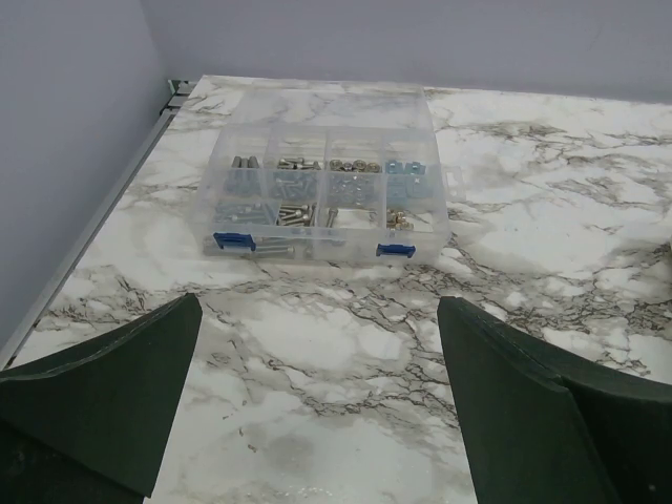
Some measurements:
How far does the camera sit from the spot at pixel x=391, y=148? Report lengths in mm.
Approximately 426 mm.

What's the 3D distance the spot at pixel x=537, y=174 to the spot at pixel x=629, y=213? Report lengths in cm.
approx 8.6 cm

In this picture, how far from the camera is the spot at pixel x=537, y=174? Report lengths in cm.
I'd estimate 40.1 cm.

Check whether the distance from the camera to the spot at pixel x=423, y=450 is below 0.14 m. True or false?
False

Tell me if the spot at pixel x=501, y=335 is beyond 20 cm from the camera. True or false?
False

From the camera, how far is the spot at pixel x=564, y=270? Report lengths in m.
I'd say 0.327 m.

